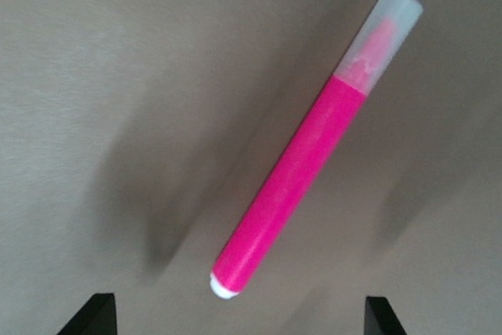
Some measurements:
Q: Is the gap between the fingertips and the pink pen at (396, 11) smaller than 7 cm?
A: nope
